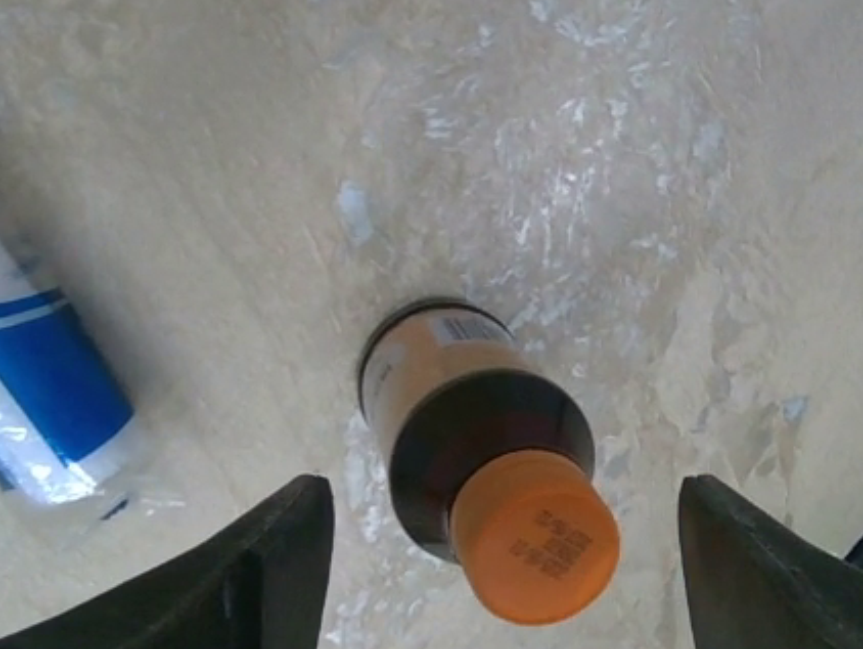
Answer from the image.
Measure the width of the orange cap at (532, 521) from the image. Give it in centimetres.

About 3 cm

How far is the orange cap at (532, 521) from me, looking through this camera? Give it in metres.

About 0.16 m

